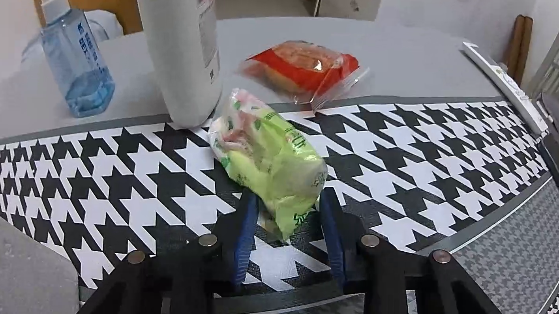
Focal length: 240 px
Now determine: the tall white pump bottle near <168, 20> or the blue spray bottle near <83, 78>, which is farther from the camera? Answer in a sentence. I'd go with the blue spray bottle.
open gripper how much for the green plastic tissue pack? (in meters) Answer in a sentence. I'd put it at 0.041 m.
